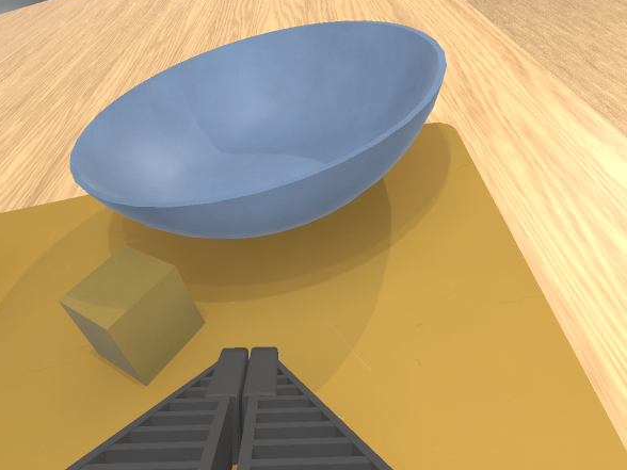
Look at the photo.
Query: Find the gripper displacement, left-right and up-down in the camera view, that aligns it with the cube @ (134, 312).
Result: left: 4.0 centimetres, up: 1.8 centimetres
Query: Which of point (497, 107) and point (141, 151) sits nearer to my fingertips?
Result: point (141, 151)
Query: Would lining up on point (34, 247) mean heading right? Return a boolean.
Result: false
Query: need the TCP aimed at the bowl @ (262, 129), camera frame up or down?
Result: up
